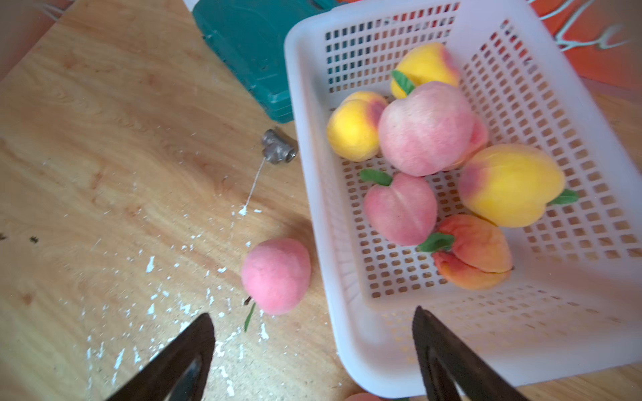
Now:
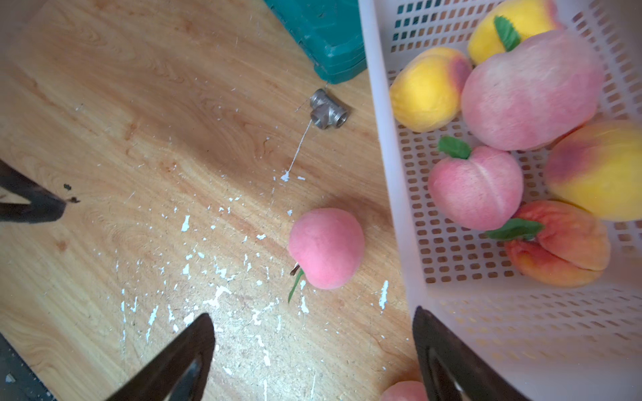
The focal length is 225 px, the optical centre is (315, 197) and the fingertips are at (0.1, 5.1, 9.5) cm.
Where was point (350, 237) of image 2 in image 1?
[292, 264]
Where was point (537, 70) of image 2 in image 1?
[419, 114]
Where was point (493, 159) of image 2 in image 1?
[407, 184]
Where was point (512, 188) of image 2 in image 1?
[424, 208]
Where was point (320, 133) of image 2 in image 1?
[273, 168]
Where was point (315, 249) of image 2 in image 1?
[260, 279]
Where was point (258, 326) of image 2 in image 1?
[221, 358]
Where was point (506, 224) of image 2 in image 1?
[428, 238]
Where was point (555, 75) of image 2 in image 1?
[431, 119]
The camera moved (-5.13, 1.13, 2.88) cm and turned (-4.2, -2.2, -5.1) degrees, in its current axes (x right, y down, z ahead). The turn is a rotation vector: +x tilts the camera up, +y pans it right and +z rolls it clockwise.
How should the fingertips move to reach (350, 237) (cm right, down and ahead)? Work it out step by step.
Match in image 1: (292, 264)
Lens distortion: small
With the camera's turn undone = (292, 264) rotated by (4.2, 2.2, 5.1) degrees = (296, 244)
Disparity in x = 296 - 350 = -54 px
Pixels from centre = 296 - 315 = -19 px
Depth = (focal length · move right - pixels from centre · move ahead) / disparity = (225 · (-5.13) - (-19) · 2.88) / (-54) = (-1154.25 - (-54.72)) / (-54) = -1099.53 / (-54) = 20.4 cm
Right of the camera ≈ 3.2 cm
Down from the camera ≈ 3.4 cm
Offset = (right, down, depth) - fingertips = (3.2, 3.4, 20.4) - (0.1, 5.1, 9.5) = (3.1, -1.7, 10.9) cm
Between the fingers? no
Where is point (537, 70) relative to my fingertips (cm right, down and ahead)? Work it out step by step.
Match in image 1: (419, 114)
Lens distortion: small
With the camera's turn undone = (419, 114) rotated by (4.2, 2.2, 5.1) degrees = (441, 103)
Disparity in x = 441 - 537 = -96 px
Pixels from centre = 441 - 315 = 126 px
Depth = (focal length · move right - pixels from centre · move ahead) / disparity = (225 · (-5.13) - 126 · 2.88) / (-96) = (-1154.25 - 362.88) / (-96) = -1517.13 / (-96) = 15.8 cm
Right of the camera ≈ 15.7 cm
Down from the camera ≈ -8.4 cm
Offset = (right, down, depth) - fingertips = (15.7, -8.4, 15.8) - (0.1, 5.1, 9.5) = (15.6, -13.5, 6.3) cm
Between the fingers? no
